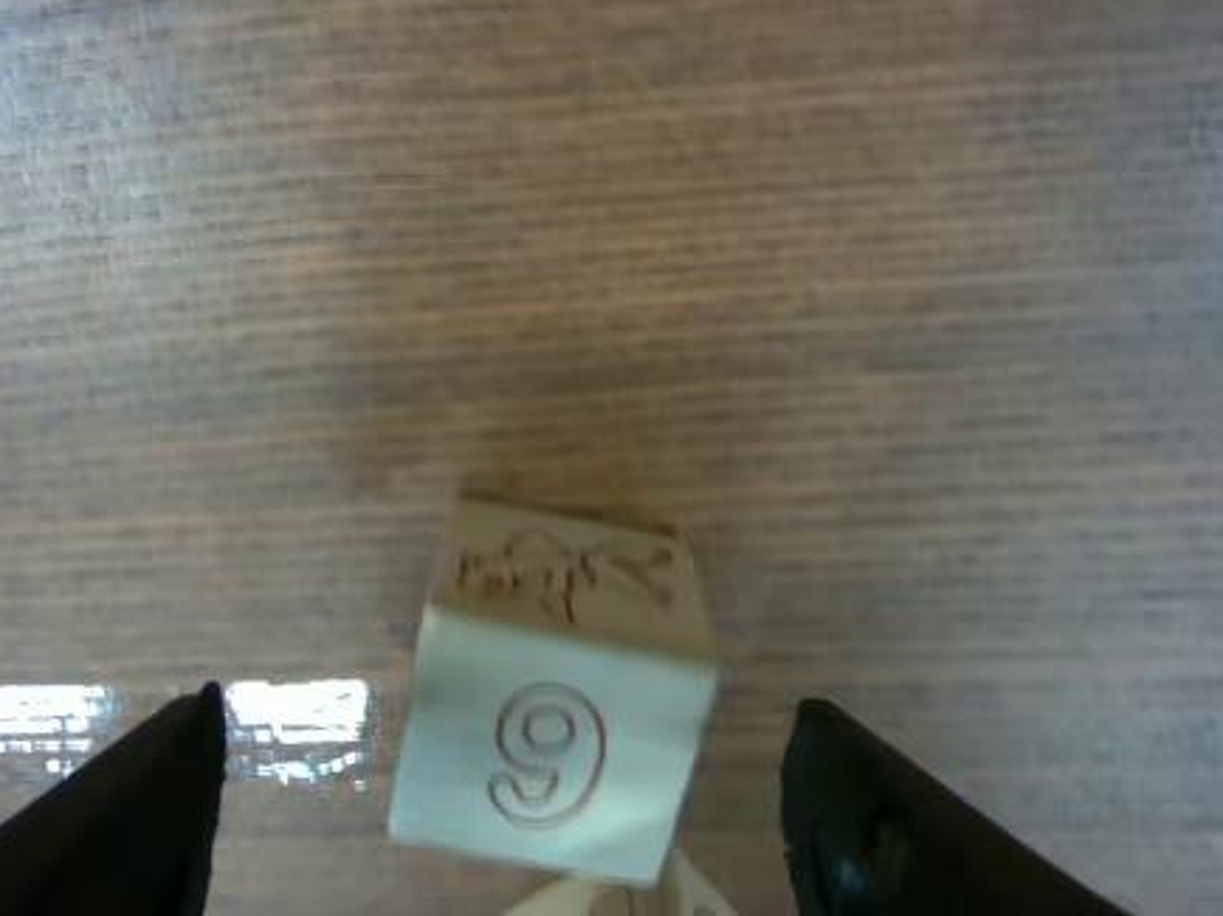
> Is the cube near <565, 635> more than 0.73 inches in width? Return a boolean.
true
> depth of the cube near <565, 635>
The camera is 3.5 inches from the cube near <565, 635>.
